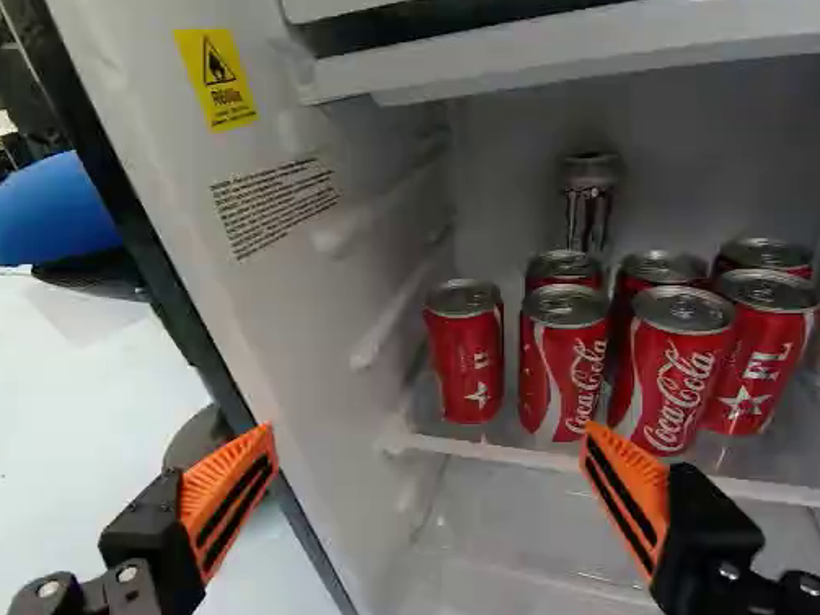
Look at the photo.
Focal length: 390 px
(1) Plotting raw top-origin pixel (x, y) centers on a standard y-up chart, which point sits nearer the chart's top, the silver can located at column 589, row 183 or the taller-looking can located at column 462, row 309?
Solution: the taller-looking can
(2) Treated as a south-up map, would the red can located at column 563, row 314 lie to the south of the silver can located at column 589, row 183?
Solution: no
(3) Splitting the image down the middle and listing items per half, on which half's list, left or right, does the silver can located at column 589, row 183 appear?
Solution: right
